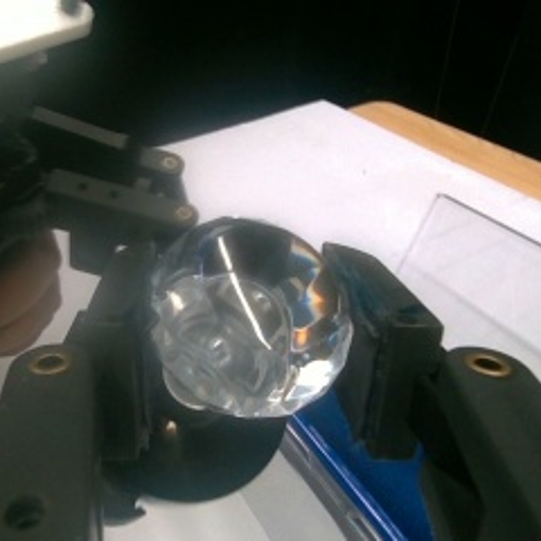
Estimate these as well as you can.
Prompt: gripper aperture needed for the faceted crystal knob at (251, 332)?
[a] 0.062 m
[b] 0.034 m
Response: [b]

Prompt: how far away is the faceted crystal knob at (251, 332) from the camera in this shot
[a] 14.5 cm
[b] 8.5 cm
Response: [b]

